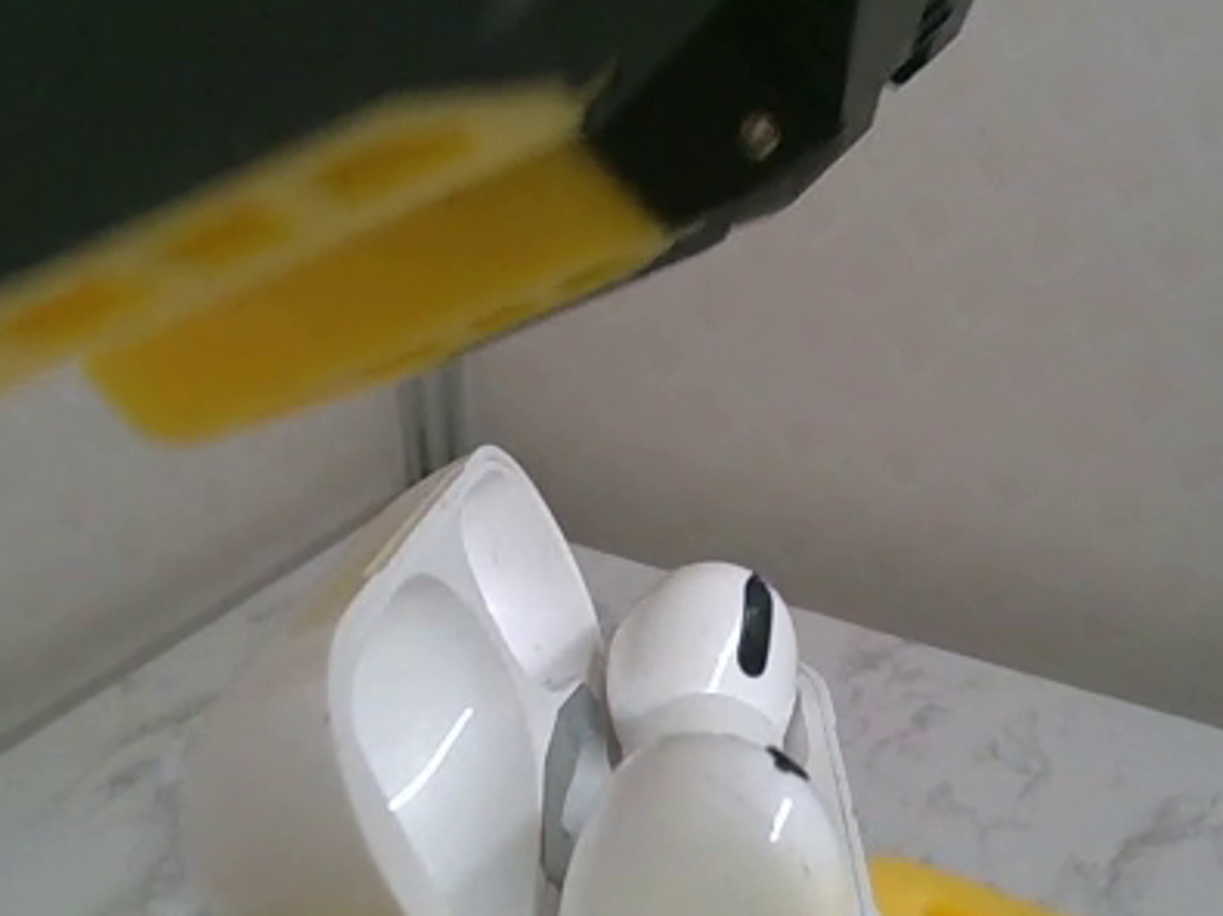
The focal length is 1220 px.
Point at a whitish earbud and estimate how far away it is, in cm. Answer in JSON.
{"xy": [710, 880], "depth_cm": 7.1}
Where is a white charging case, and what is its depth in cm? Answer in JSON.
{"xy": [456, 741], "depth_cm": 7.6}
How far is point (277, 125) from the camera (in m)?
0.06
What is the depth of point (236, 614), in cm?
72.2
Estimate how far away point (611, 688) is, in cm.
9.4
